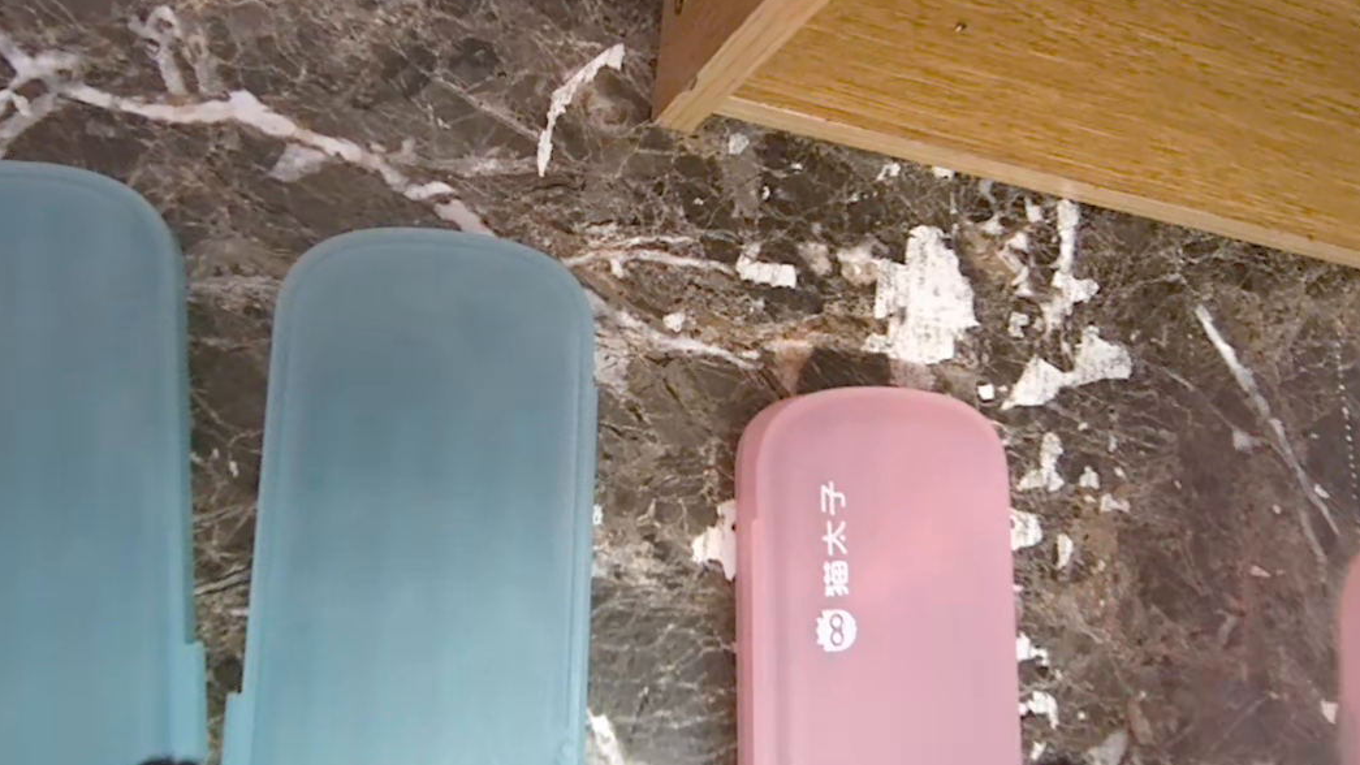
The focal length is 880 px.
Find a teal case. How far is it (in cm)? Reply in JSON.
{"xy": [410, 709], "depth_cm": 19.1}
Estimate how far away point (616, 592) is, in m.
0.224
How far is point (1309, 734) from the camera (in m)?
0.276
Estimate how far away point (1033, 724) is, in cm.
25.1
